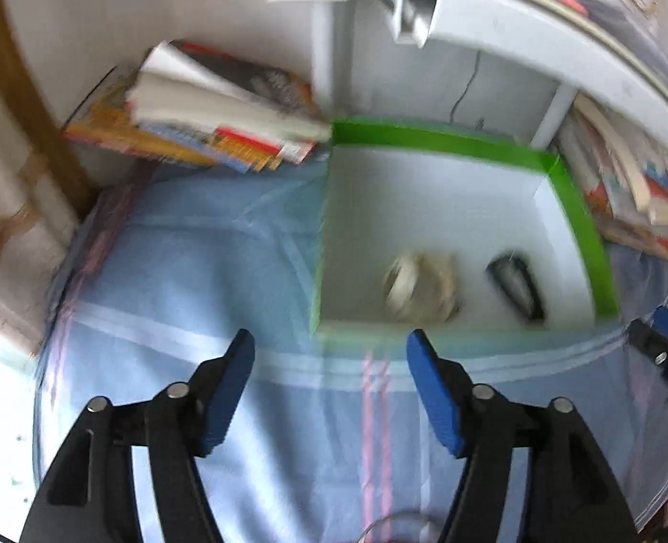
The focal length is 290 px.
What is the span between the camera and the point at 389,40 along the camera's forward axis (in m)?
0.298

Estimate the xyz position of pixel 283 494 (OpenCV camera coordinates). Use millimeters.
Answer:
(-38, 172, 177)

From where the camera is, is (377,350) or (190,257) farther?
(190,257)

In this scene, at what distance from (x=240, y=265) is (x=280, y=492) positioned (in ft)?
0.659

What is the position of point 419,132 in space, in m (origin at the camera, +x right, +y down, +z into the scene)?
(0.086, -0.137, 0.260)

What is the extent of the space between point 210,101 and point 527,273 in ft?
1.103

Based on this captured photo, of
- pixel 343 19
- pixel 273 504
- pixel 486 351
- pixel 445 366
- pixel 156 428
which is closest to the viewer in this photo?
pixel 156 428

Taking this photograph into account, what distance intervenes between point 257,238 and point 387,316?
0.142 meters

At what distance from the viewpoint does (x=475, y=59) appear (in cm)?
30.6

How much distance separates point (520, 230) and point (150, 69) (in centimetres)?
41.1

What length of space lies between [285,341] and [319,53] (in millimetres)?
299

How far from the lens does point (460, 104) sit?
1.261ft

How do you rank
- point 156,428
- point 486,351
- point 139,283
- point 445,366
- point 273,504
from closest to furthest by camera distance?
point 156,428, point 445,366, point 273,504, point 486,351, point 139,283

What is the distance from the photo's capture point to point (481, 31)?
0.075 meters

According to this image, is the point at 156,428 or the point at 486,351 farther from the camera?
the point at 486,351

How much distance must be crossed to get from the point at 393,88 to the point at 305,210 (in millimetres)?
252

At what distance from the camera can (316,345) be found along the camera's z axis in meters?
0.234

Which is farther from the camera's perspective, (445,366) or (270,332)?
(270,332)

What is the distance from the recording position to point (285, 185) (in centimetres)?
30.5

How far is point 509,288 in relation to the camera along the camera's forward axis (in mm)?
253

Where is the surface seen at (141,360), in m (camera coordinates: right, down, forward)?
(-0.174, 0.083, 0.217)

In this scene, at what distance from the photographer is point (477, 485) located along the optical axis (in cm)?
4.2

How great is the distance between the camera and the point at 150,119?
0.593 feet
